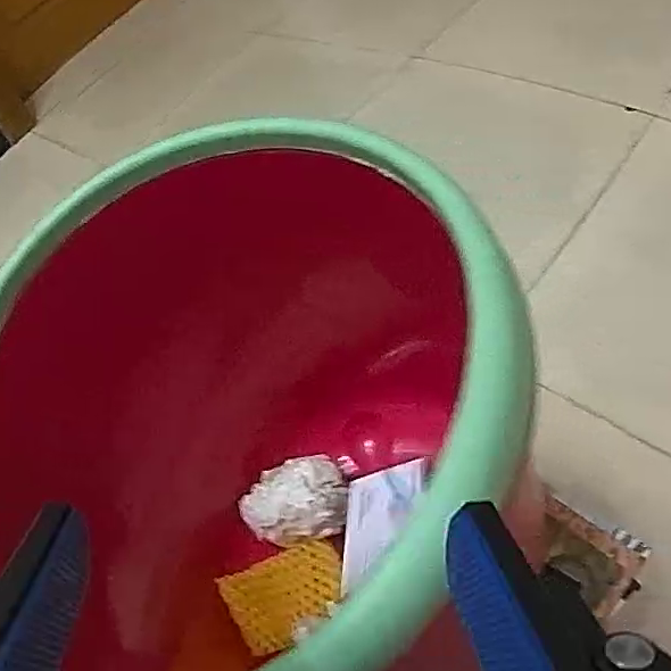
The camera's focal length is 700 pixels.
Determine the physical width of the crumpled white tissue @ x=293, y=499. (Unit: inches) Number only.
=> 2.8
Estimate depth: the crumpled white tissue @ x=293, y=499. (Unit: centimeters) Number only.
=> 41.9
